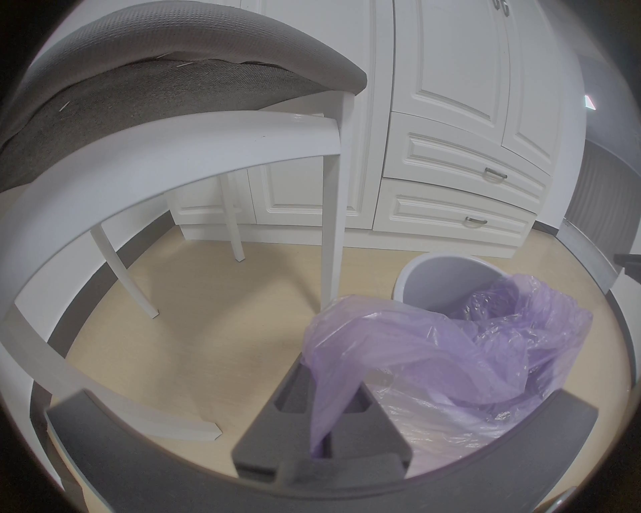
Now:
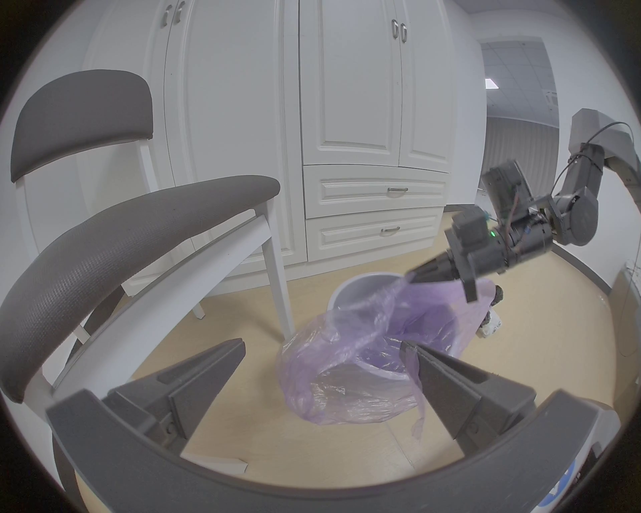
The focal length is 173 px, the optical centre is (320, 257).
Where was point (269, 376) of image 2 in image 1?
[288, 345]
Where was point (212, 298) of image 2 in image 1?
[257, 244]
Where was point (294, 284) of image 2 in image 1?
[350, 252]
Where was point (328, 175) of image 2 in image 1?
[420, 130]
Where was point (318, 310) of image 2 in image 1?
[370, 288]
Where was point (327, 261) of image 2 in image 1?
[394, 235]
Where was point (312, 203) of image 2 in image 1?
[394, 159]
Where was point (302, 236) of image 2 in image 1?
[374, 197]
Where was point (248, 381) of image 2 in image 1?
[262, 343]
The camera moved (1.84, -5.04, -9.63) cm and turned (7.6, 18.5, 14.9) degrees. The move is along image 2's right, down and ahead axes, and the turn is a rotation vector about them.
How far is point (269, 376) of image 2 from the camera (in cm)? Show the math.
Match in image 1: (288, 345)
Lens distortion: too large to triangulate
Depth by eye ≈ 38.2 cm
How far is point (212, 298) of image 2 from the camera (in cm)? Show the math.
Match in image 1: (257, 244)
Lens distortion: too large to triangulate
Depth by eye ≈ 62.8 cm
